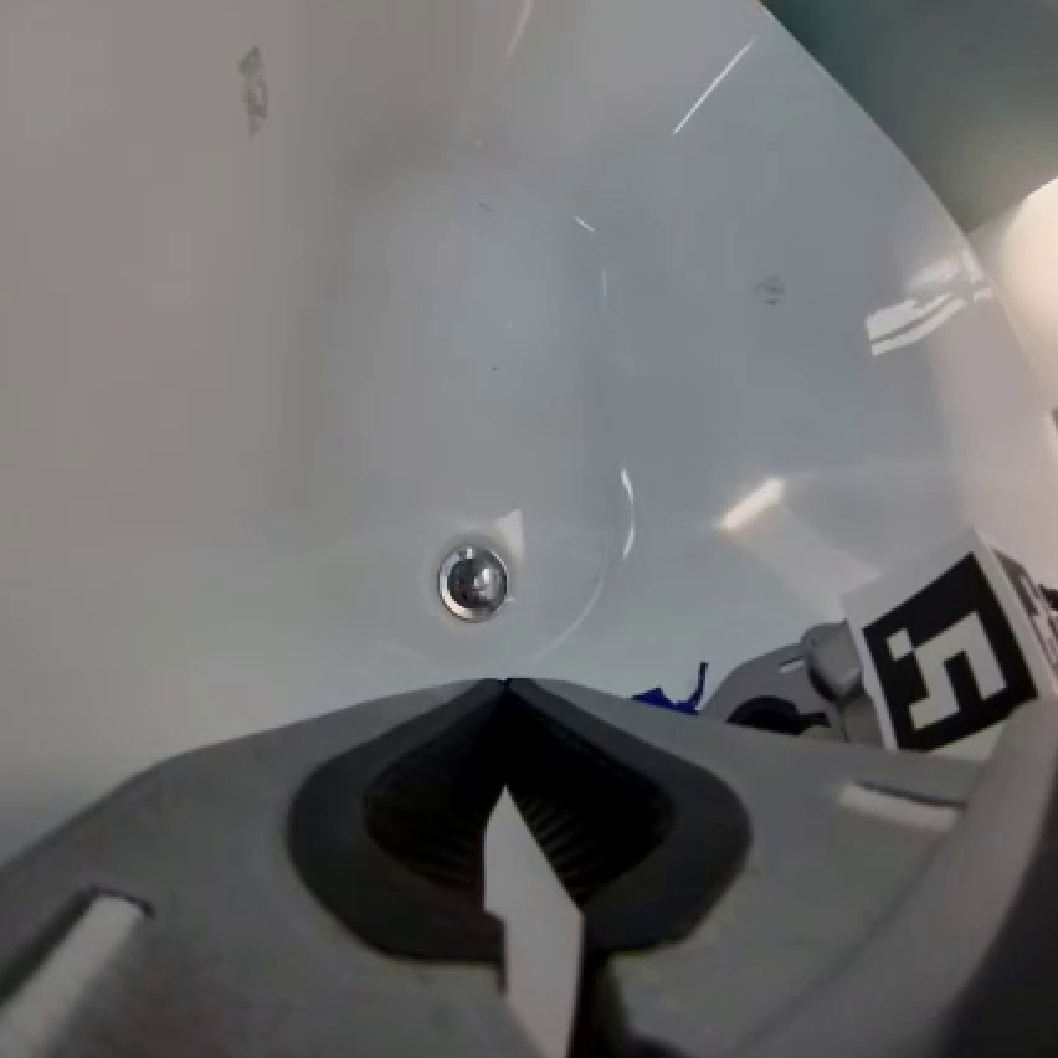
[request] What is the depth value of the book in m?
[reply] book not visible
